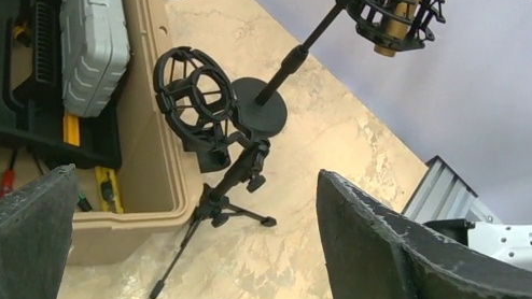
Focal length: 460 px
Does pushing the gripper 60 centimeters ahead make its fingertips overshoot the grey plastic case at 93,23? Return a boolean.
true
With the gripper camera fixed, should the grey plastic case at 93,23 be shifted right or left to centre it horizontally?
right
